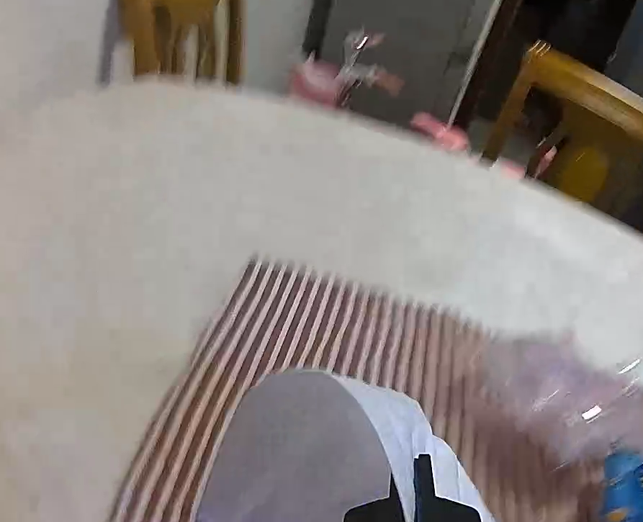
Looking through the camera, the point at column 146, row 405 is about 0.24 m away.
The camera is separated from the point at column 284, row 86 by 1.47 m.
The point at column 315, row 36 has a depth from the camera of 1.68 m.
